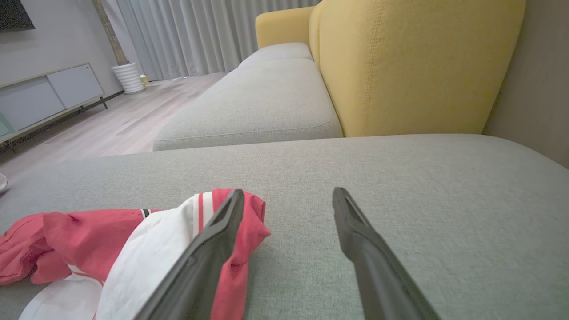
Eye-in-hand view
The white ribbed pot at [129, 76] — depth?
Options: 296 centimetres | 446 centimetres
296 centimetres
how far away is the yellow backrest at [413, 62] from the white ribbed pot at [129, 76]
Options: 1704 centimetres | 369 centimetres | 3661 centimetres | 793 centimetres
369 centimetres
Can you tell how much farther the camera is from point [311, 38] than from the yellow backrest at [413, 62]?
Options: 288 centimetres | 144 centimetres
144 centimetres
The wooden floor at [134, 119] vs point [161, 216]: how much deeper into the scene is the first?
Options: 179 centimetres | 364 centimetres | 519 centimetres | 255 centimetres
179 centimetres
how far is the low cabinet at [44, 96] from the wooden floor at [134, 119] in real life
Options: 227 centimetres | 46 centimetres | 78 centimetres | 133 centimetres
78 centimetres
